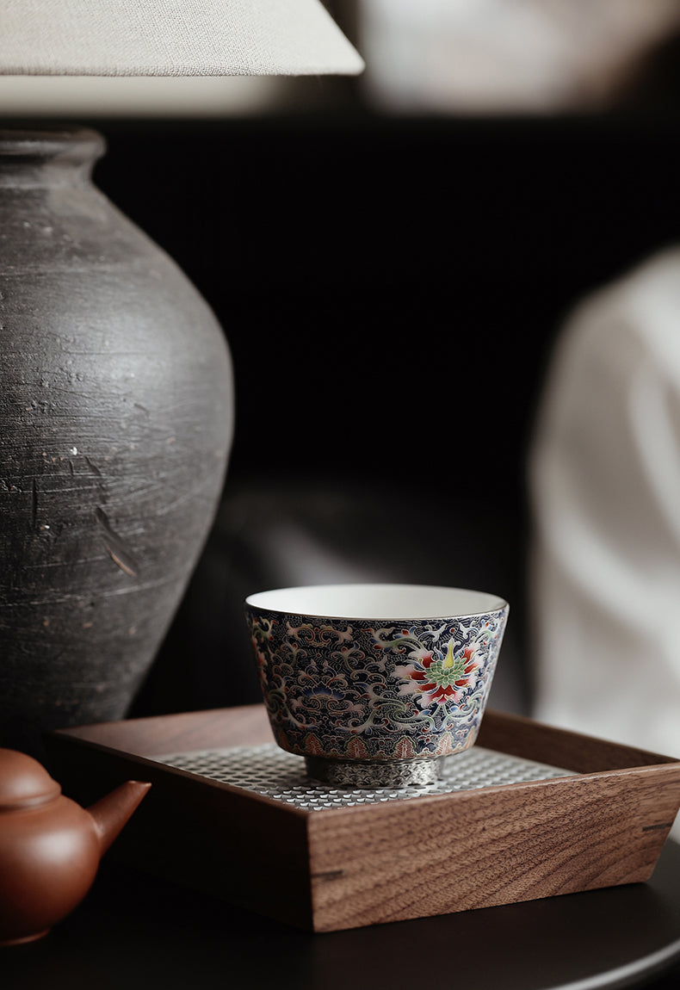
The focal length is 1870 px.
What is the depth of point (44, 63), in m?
0.530
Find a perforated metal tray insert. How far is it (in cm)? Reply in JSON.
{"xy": [316, 796], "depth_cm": 53.2}
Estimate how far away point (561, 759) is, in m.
0.588
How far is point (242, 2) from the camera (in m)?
0.564
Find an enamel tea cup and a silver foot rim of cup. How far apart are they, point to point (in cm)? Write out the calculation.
Enamel tea cup: at (376, 675), depth ≈ 51.2 cm
Silver foot rim of cup: at (374, 772), depth ≈ 53.5 cm
Offset in the image plane ≈ 3.0 cm
Depth offset = 53.5 − 51.2 = 2.3 cm
Distance = √(offset in the image plane² + depth offset²) = √(3.0² + 2.3²) = 3.8 cm
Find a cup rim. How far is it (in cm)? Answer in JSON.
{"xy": [397, 615], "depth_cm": 58.9}
